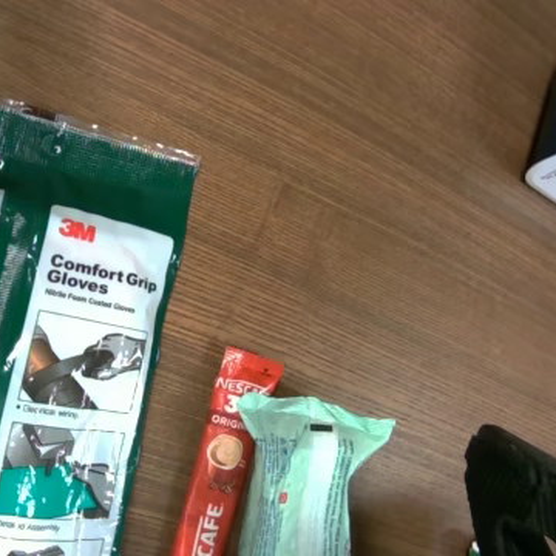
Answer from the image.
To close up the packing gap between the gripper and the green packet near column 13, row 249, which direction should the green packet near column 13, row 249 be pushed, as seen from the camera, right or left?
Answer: right
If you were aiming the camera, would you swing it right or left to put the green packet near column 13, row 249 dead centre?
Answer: left
